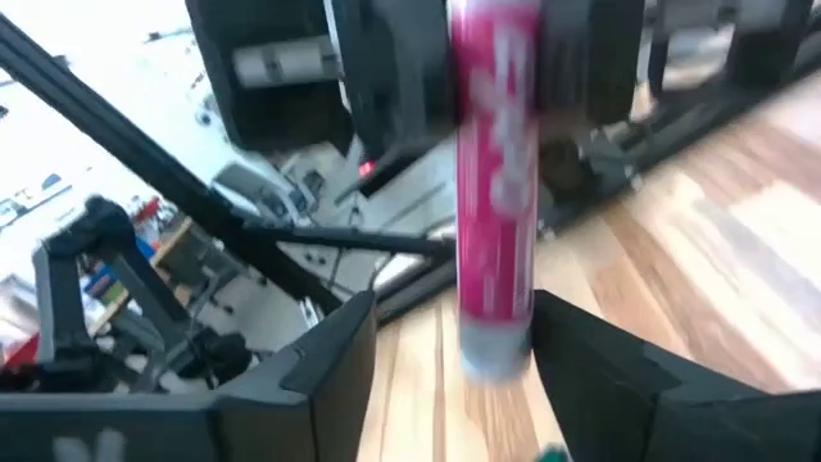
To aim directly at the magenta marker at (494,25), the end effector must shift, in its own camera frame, up.
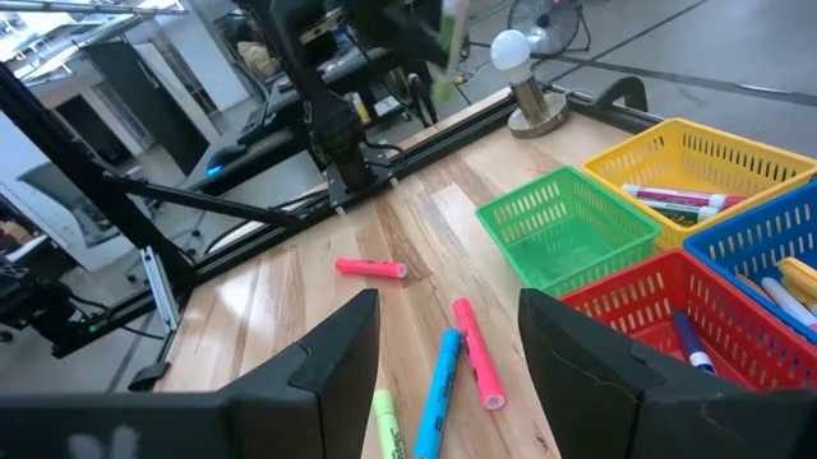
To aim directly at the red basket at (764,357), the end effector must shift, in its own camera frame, down.
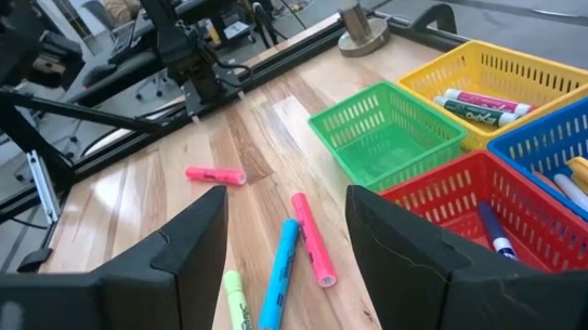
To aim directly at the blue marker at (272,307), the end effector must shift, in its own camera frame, down.
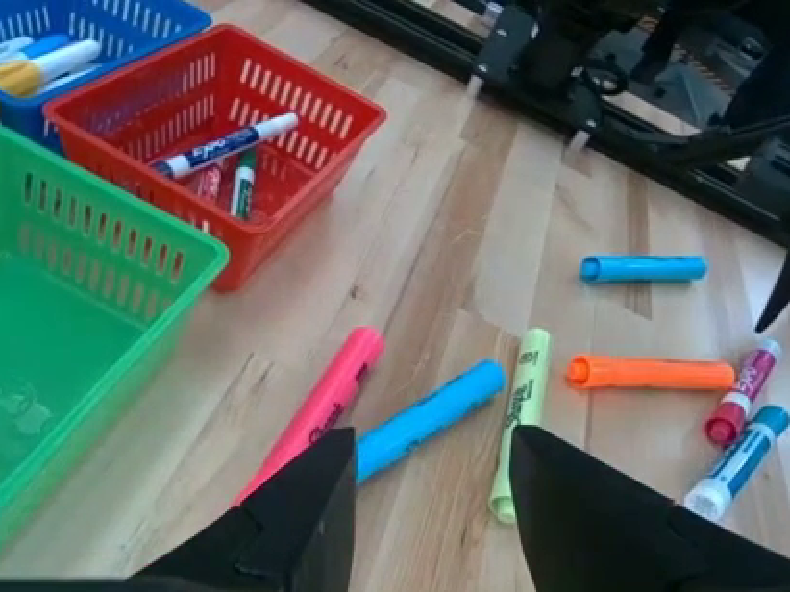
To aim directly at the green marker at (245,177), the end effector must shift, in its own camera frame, up.
